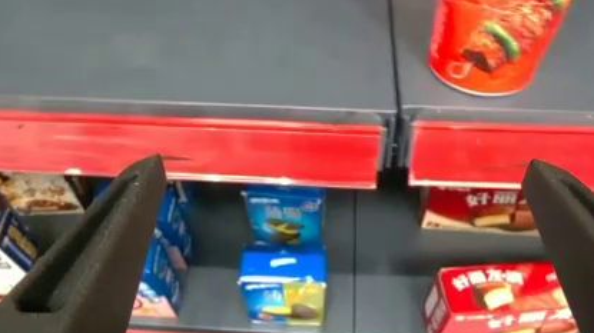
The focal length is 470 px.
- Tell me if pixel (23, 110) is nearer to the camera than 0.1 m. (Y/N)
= N.
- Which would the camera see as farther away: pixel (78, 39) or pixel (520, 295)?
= pixel (520, 295)
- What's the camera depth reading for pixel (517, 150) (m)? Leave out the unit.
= 0.282
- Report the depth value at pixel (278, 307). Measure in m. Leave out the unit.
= 0.571
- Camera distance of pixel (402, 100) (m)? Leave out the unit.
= 0.281
